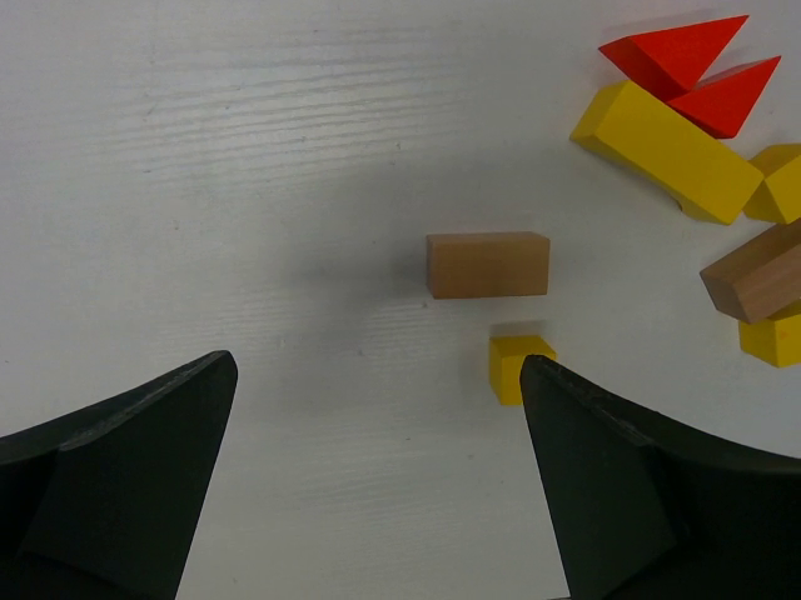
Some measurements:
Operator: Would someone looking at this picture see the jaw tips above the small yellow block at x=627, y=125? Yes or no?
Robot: No
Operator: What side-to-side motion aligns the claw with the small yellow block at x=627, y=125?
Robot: 9.8 cm right
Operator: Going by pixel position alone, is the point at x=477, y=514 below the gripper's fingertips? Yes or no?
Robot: Yes
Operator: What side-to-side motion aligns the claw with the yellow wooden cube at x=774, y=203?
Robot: 16.7 cm right
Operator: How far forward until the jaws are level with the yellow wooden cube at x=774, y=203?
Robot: Roughly 8.6 cm
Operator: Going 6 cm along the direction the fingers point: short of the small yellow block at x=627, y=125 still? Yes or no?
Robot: Yes
